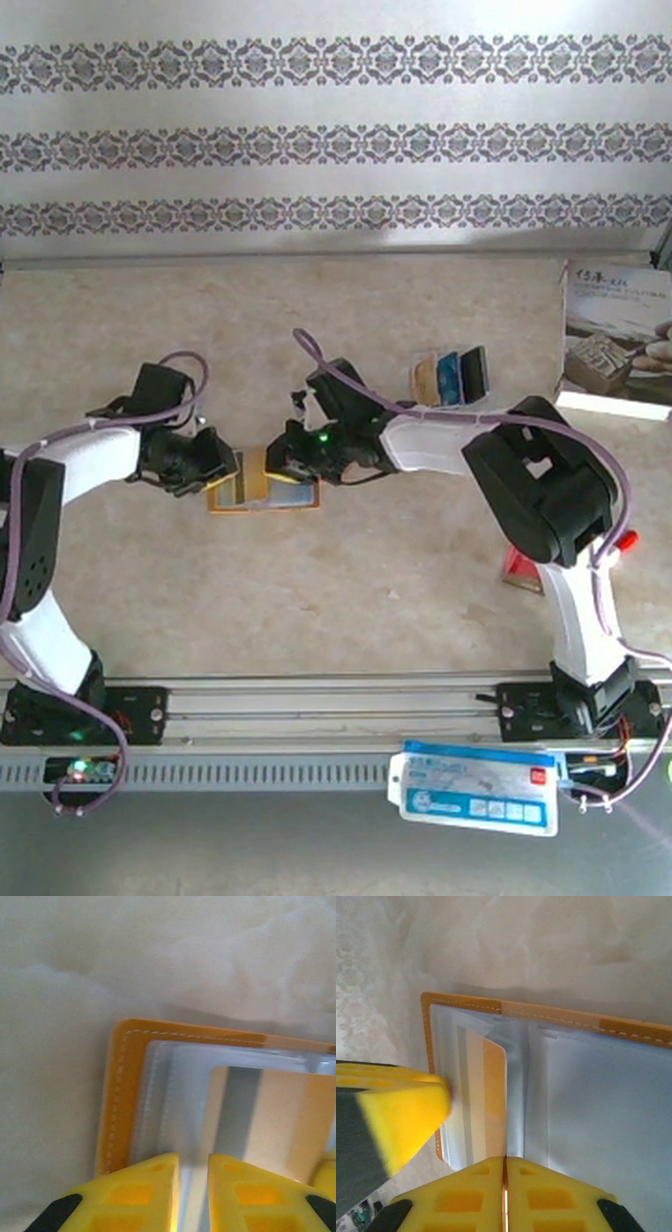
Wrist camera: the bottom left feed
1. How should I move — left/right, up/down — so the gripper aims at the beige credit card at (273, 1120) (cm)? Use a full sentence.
The end effector points straight at the beige credit card at (273, 1120) after shifting 3.3 cm right and 0.2 cm up.
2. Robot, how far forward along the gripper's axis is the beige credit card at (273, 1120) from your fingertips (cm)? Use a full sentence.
The fingertips would come level with the beige credit card at (273, 1120) after a forward move of 2.4 cm.
